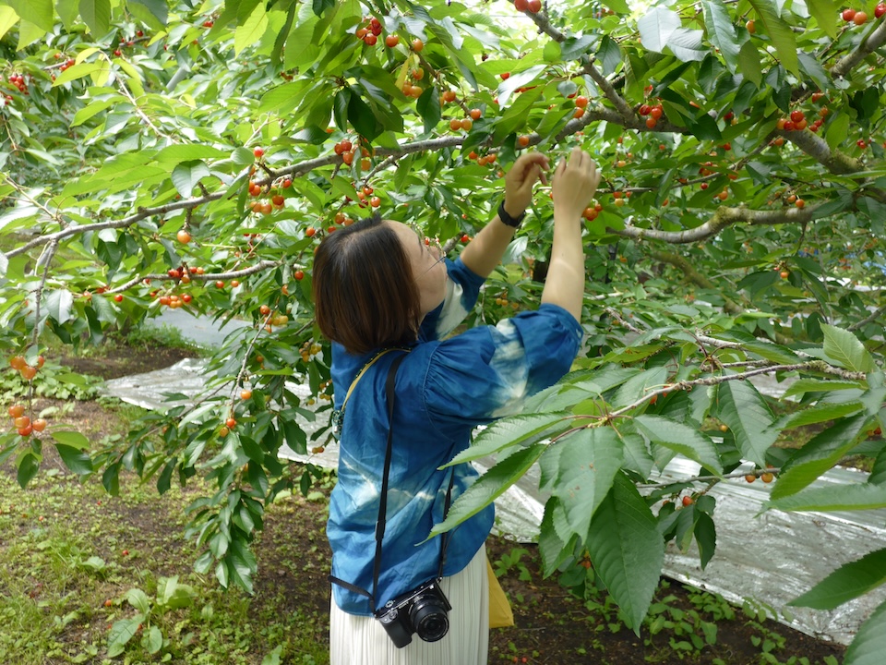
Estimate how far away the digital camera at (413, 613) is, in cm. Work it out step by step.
Edge pixels: (388, 635), (449, 602)
Actual size ≈ 14.2 cm
Size in the image = √((449 - 388)² + (635 - 602)²) = 69 px
Focal length ≈ 640 px
Distance = focal length · actual size / size in the image = 640 · 14.2 / 69 = 131.7 cm
